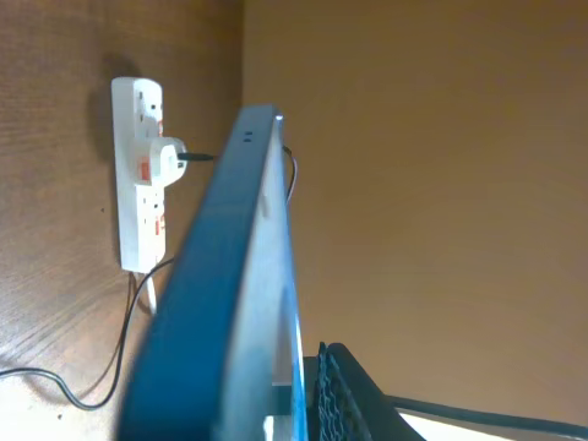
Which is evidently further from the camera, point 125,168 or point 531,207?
point 531,207

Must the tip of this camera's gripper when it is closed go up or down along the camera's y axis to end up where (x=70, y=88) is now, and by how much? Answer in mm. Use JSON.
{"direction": "up", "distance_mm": 147}

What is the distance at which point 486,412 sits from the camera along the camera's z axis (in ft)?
2.659

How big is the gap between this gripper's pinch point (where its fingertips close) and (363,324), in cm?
76.6

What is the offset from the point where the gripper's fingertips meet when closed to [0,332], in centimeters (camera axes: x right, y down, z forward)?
(-21.9, 5.0, 20.0)

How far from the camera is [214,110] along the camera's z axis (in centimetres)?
65.2

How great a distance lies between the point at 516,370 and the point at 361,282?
1.127ft

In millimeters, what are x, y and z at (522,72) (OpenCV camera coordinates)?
(378, -244, 655)

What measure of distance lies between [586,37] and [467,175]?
10.79 inches

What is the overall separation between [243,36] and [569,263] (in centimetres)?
72.1

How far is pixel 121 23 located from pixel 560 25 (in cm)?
65.4

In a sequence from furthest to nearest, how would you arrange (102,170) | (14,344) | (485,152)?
(485,152)
(102,170)
(14,344)

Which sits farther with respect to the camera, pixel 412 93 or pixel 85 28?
pixel 412 93

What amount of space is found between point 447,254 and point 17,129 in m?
0.684

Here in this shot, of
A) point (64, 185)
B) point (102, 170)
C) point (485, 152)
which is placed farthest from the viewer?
point (485, 152)

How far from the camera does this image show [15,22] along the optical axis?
0.282 metres

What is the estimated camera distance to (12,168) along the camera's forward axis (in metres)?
0.291

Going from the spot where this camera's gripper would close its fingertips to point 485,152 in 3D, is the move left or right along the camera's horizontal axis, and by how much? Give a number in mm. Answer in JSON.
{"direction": "right", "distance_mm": 334}

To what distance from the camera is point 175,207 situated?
55.4 centimetres

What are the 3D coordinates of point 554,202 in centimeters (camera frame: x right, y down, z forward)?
(44.7, -3.1, 68.1)

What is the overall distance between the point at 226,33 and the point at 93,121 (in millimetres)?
375

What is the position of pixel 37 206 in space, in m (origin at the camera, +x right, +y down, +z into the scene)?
(-0.207, -0.011, 0.317)

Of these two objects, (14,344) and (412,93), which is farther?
(412,93)

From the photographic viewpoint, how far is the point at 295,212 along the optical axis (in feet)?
2.640

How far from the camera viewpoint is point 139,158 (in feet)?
1.280

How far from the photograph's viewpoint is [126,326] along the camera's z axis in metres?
0.464

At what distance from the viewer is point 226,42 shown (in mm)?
669
